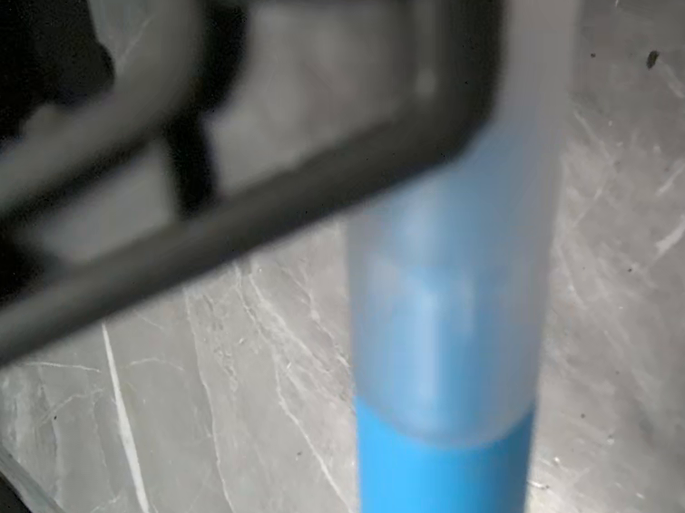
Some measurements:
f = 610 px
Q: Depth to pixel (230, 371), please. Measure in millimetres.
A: 245
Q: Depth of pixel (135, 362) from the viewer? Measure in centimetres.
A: 27.9
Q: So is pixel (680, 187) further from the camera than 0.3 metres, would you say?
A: no
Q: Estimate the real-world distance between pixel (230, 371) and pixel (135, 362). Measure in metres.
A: 0.058
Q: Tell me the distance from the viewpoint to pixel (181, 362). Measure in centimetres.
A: 26.2
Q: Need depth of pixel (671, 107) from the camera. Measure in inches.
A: 6.3
